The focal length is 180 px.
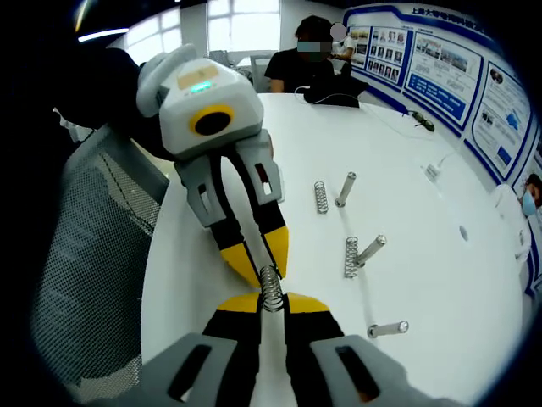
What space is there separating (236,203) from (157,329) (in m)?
0.201

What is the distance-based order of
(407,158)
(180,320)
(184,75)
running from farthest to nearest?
(407,158) > (180,320) > (184,75)

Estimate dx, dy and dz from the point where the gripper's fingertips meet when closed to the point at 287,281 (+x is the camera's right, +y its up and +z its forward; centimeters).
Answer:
(1.1, -1.7, 5.9)

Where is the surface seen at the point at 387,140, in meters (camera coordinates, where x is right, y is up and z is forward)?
(0.327, 0.199, 0.411)

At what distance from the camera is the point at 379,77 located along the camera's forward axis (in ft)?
6.640

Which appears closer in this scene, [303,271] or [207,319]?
[207,319]

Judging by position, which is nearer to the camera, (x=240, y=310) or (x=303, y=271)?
(x=240, y=310)

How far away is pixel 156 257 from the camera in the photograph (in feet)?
0.630

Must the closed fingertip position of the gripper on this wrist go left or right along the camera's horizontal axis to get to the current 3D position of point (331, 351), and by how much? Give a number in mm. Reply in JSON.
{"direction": "right", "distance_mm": 16}

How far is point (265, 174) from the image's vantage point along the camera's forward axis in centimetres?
14.5

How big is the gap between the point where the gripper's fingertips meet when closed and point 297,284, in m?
0.064

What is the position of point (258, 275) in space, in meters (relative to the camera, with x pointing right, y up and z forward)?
(-0.013, -0.057, 0.146)

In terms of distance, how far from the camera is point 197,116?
0.082 m

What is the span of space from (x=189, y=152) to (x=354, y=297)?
218 mm

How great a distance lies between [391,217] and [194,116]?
291 mm

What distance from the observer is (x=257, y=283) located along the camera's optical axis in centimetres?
14.4

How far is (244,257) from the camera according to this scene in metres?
0.139

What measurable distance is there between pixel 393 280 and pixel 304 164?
0.237 metres

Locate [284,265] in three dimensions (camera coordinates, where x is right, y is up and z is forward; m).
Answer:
(0.009, -0.048, 0.147)

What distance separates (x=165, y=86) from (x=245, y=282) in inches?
7.61

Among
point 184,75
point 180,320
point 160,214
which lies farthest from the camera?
point 160,214

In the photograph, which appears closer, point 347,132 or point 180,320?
point 180,320

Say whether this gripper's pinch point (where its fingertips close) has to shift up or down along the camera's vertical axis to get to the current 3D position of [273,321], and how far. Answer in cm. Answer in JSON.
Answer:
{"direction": "down", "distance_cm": 5.3}

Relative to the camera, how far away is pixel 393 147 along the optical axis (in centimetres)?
39.0

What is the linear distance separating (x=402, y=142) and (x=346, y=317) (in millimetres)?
525

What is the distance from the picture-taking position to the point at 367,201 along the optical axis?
0.857ft

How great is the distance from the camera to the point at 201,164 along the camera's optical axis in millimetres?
134
